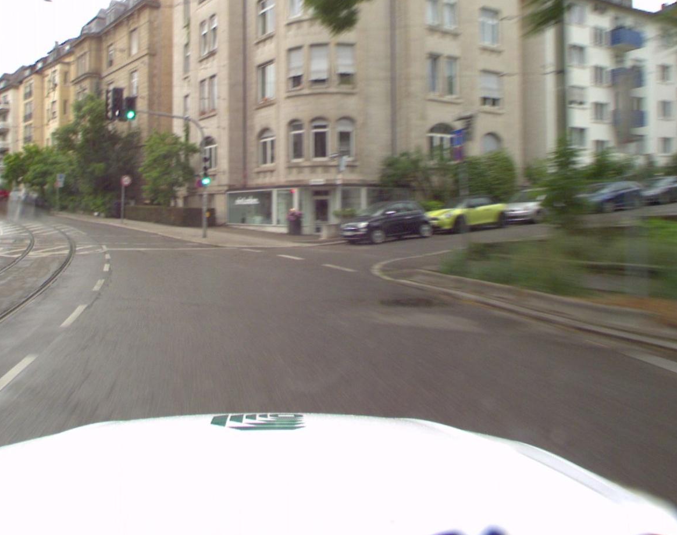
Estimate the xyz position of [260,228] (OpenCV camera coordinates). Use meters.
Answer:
(-4.24, -2.02, 29.28)

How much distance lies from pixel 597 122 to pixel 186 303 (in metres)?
39.2

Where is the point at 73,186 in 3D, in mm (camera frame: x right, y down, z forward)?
(-23370, -6864, 46143)

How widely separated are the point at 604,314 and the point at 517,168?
30274 millimetres

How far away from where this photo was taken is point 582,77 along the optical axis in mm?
39517

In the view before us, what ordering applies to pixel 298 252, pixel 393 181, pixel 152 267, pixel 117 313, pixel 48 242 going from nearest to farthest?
pixel 117 313 < pixel 152 267 < pixel 298 252 < pixel 48 242 < pixel 393 181

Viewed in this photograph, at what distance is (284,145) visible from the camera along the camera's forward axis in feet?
93.5

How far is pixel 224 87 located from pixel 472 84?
13.9 metres

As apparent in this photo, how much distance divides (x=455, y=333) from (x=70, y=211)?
49732mm

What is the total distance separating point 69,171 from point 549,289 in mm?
48677

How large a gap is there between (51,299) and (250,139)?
79.4 ft

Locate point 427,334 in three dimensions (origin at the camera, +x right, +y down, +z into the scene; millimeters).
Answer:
(960, 729, 6898)

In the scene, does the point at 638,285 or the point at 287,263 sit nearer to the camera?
the point at 638,285

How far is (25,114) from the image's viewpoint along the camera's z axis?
65068 millimetres

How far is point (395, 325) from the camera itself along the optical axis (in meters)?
7.37

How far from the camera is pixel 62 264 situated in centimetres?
1433

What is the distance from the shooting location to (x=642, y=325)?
22.9ft

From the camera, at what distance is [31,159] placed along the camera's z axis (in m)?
54.8

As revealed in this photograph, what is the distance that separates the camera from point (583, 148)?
134ft

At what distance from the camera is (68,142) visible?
4176 cm

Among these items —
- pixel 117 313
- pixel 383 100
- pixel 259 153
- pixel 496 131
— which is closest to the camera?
pixel 117 313

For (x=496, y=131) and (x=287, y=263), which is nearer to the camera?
(x=287, y=263)

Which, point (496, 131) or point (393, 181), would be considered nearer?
point (393, 181)
